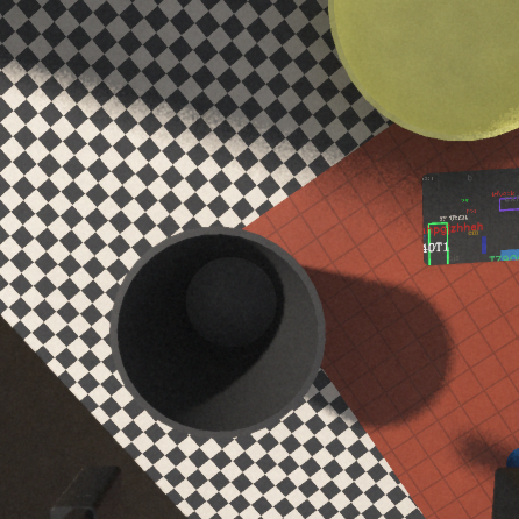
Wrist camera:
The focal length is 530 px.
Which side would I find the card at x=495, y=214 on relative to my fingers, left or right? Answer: Confirmed: right.
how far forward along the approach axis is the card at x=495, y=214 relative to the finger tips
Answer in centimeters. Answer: The card at x=495, y=214: 20.1 cm.
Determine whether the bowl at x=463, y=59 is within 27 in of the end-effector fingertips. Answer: yes
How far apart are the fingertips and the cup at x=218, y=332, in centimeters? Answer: 19.9 cm from the fingertips.
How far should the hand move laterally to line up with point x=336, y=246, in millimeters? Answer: Close to 32 mm to the right.
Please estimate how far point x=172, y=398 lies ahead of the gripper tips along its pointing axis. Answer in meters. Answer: That'd be 0.104 m.
